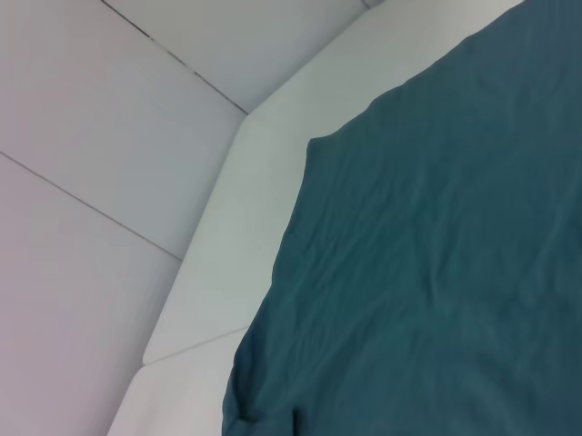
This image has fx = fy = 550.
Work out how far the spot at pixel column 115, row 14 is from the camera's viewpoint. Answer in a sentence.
Looking through the camera, the spot at pixel column 115, row 14 is about 106.0 centimetres away.
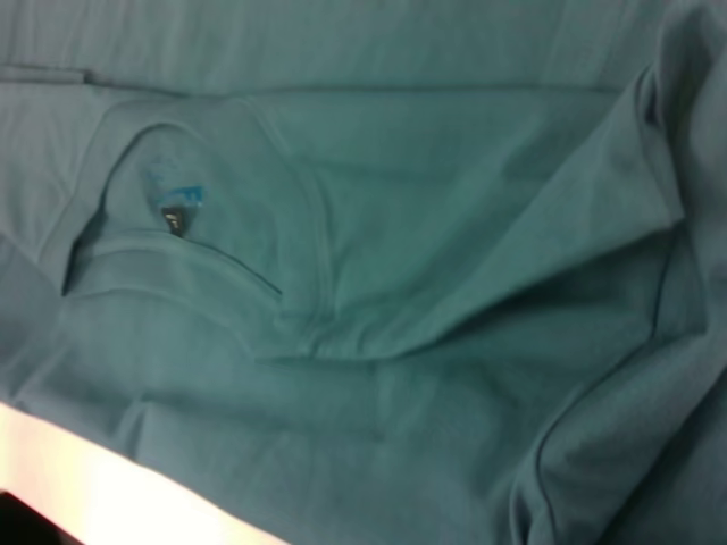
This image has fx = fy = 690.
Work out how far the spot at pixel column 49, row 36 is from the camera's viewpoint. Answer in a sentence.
Looking through the camera, the spot at pixel column 49, row 36 is about 43.4 centimetres away.
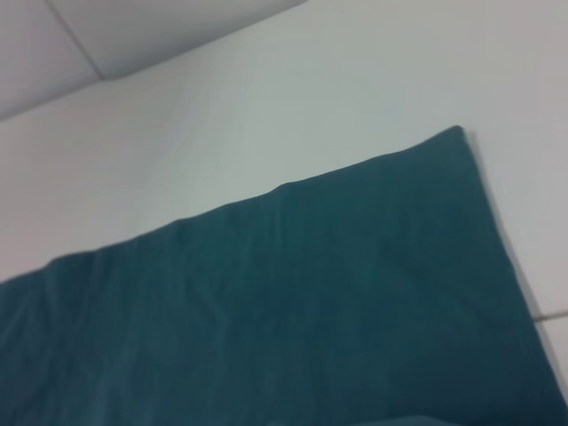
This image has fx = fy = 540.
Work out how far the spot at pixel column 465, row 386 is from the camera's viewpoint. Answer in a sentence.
Looking through the camera, the spot at pixel column 465, row 386 is about 29.4 centimetres away.
